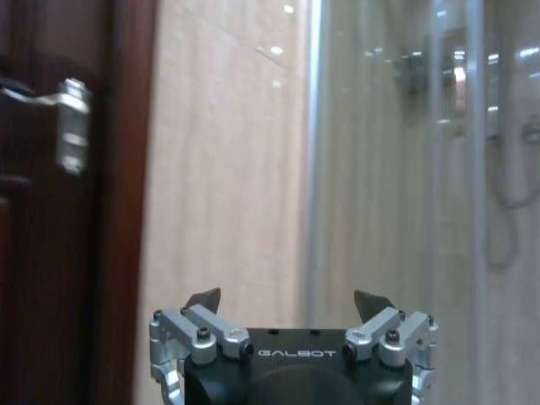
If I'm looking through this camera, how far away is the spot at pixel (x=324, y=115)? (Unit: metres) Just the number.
0.892

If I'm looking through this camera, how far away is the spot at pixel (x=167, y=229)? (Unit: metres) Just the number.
0.597

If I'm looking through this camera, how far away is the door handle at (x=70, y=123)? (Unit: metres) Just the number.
0.569

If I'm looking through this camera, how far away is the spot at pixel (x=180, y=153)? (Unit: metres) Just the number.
0.615

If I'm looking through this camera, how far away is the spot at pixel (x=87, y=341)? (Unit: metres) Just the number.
0.591

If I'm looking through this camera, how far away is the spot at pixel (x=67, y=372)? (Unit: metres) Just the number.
0.576

